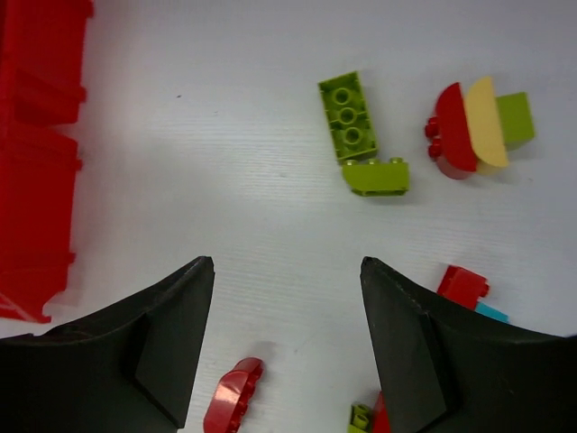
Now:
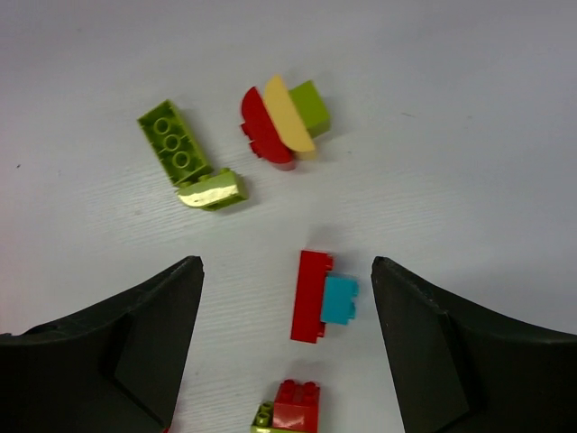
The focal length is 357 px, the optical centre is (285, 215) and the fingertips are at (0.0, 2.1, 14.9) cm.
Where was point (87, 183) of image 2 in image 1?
[241, 131]
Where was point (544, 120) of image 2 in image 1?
out of view
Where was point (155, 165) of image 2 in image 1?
[318, 133]
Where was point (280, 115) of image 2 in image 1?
[479, 120]
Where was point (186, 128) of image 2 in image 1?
[366, 105]
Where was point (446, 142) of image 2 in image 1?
out of view
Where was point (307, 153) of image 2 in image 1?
[494, 168]
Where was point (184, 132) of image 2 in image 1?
[363, 108]
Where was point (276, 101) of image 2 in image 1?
[478, 104]
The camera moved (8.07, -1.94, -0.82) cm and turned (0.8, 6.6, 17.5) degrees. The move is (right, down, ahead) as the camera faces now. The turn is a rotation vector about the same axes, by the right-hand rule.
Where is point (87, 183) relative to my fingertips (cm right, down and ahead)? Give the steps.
Match in image 1: (241, 131)
Lens distortion: small
With the camera's turn undone = (241, 131) rotated by (-0.8, -6.6, -17.5) degrees = (176, 158)
Disparity in x = 176 − 87 = 89 px
Pixels from centre = 176 − 285 = -109 px
Depth = (focal length × move right − pixels from centre × move ahead) / disparity = (357 × 8.07 − (-109) × (-0.82)) / 89 = (2880.99 − 89.38) / 89 = 2791.61 / 89 = 31.4 cm
Right of the camera ≈ -17.7 cm
Down from the camera ≈ -2.8 cm
Offset = (right, down, depth) − fingertips = (-17.7, -2.8, 31.4) − (0.0, 2.1, 14.9) = (-17.7, -4.9, 16.5) cm
Between the fingers? no
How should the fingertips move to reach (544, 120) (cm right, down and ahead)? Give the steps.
Match in image 1: out of view, so can't triangulate
Depth ≈ 26.0 cm
Right of the camera ≈ 19.2 cm
Down from the camera ≈ -7.0 cm
Offset = (right, down, depth) − fingertips = (19.2, -7.0, 26.0) − (0.0, 2.1, 14.9) = (19.2, -9.1, 11.1) cm
Between the fingers? no
